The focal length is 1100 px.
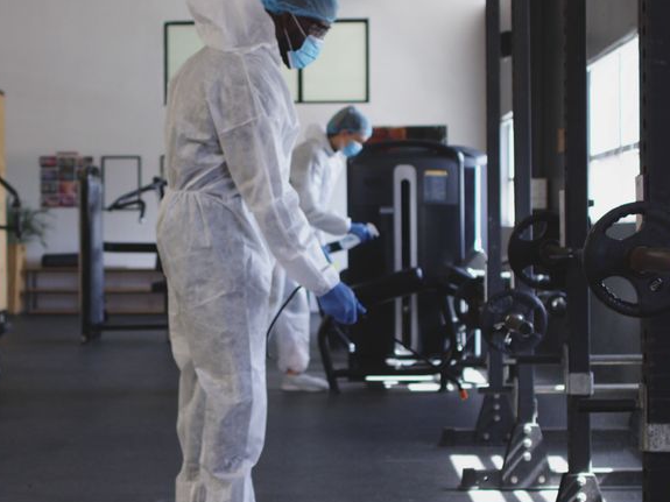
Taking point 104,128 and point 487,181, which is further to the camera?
point 104,128

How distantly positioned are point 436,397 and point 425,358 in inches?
10.2

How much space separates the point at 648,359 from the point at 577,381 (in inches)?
33.0

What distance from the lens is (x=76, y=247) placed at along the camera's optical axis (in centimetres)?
1226

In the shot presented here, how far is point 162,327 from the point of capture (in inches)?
336

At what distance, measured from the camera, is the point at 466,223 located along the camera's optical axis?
6.76 m

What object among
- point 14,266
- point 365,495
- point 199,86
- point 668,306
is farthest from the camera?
point 14,266

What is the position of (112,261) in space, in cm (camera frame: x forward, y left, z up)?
(1225, 249, -12)

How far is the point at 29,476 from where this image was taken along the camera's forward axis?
4.12 metres

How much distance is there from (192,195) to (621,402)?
1.16 meters

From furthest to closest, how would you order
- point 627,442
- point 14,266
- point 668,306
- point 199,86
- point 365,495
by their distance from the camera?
point 14,266
point 627,442
point 365,495
point 199,86
point 668,306

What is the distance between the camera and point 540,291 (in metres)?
3.94

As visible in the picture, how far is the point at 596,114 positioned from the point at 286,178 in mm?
4687

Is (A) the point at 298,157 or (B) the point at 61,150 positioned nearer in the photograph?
(A) the point at 298,157

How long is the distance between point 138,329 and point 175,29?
5.14 metres

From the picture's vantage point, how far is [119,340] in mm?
9232

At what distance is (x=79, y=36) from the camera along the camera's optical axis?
40.7ft

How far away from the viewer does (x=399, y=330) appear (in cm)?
656

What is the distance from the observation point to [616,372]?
6078 millimetres

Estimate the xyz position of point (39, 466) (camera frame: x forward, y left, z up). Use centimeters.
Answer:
(431, 118, -86)

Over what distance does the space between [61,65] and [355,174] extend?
22.5ft

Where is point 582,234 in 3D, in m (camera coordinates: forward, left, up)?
(2.93, -0.64, 0.04)

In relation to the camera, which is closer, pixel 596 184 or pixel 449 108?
pixel 596 184
